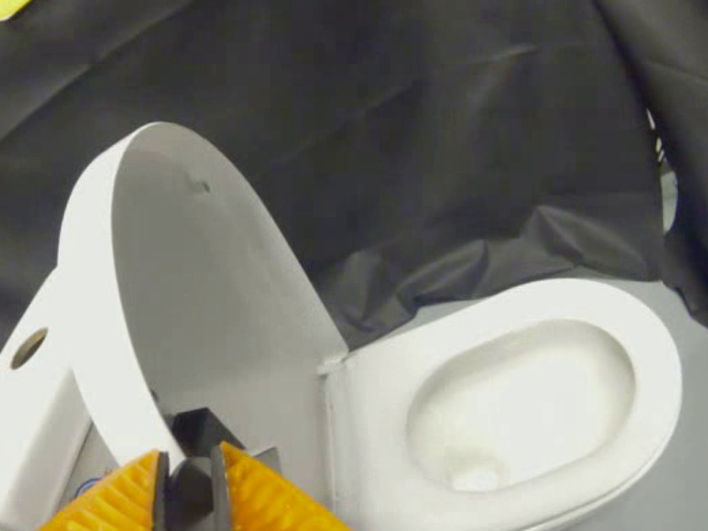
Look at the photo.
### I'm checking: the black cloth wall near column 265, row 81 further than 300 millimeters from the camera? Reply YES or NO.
YES

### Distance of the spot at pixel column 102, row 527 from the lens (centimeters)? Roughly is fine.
Approx. 7 centimeters

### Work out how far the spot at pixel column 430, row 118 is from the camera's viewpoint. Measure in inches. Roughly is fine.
Approx. 37 inches

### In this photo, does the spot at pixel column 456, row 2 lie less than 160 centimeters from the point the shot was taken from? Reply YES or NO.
YES

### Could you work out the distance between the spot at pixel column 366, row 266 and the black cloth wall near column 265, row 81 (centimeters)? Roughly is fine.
Approx. 59 centimeters

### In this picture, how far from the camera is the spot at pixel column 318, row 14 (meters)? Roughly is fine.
Approx. 0.71 meters

